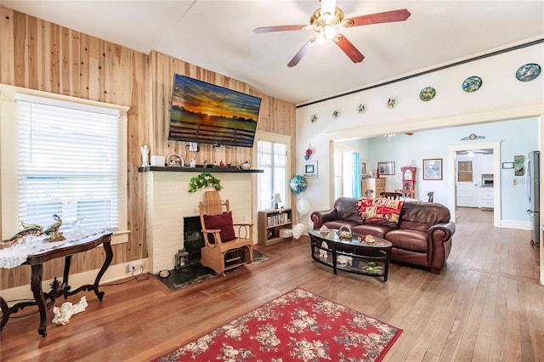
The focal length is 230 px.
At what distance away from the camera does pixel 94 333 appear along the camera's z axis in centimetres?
205

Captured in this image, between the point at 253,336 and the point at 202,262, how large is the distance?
1766 millimetres

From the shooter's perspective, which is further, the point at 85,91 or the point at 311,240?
the point at 311,240

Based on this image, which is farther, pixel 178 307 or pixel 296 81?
pixel 296 81

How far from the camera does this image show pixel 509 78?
321 cm

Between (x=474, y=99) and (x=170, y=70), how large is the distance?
458 centimetres

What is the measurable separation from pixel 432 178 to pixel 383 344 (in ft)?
24.5

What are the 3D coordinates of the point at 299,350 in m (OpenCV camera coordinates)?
(0.22, 1.33, 1.82)

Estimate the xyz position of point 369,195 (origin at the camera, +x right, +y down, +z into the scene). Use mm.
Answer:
(3401, 520, 8133)

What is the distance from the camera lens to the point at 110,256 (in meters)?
2.65

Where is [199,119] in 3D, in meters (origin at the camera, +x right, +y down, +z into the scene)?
(-1.12, -0.95, 3.59)

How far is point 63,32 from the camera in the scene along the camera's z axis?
2.79m

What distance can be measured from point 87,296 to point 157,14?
3315 mm

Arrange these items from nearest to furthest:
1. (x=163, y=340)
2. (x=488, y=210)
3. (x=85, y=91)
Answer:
1. (x=163, y=340)
2. (x=85, y=91)
3. (x=488, y=210)

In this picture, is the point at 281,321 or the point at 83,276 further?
the point at 83,276

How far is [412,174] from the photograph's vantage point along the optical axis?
8102 millimetres

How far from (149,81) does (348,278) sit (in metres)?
3.97

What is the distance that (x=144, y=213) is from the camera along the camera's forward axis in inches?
134

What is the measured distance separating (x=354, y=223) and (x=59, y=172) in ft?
14.9

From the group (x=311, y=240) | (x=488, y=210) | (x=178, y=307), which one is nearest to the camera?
(x=178, y=307)

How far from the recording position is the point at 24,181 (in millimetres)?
2553

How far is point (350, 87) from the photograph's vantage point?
4.66m

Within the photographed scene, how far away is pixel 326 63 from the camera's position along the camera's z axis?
144 inches
